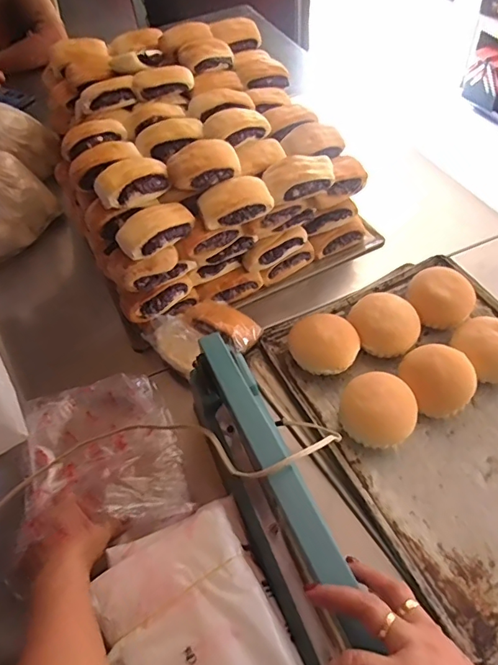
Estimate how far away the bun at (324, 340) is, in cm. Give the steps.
Edge pixels: (287, 344), (360, 344)
Actual size ≈ 9.9 cm
Size in pixels = 360 - 287 = 73 px
Focal length ≈ 480 px
Distance = focal length · actual size / size in pixels = 480 · 9.9 / 73 = 65.1 cm
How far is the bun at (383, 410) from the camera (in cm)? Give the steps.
Edge pixels: (339, 411), (418, 411)
Actual size ≈ 9.7 cm
Size in pixels = 418 - 339 = 79 px
Distance = focal length · actual size / size in pixels = 480 · 9.7 / 79 = 58.9 cm
